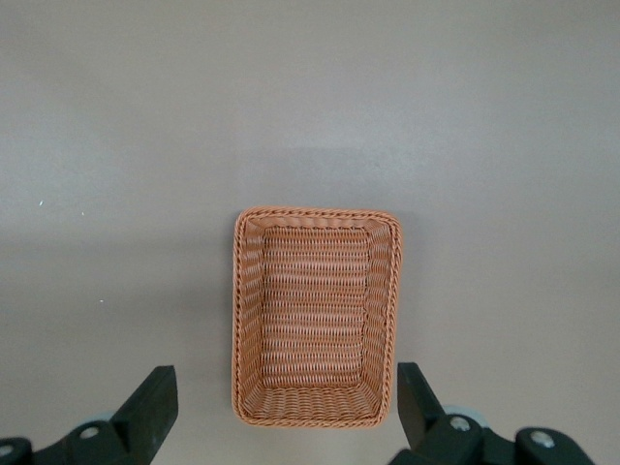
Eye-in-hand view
> lateral delta fingertips to the basket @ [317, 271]
right: 2 cm
> would 80 cm of forward travel leave the gripper short of the basket
Answer yes or no.
no
